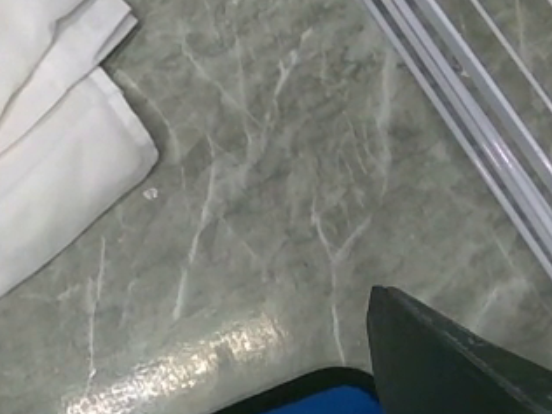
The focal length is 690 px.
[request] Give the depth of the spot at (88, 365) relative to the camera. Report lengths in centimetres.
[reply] approximately 33.7 centimetres
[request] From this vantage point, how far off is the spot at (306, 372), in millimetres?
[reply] approximately 332 millimetres
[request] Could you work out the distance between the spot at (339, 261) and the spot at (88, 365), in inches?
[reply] approximately 5.4 inches
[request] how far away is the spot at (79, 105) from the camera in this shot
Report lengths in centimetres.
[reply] approximately 35.6 centimetres
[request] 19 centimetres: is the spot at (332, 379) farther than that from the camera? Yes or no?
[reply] yes
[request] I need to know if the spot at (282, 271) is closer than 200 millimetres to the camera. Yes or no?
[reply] no
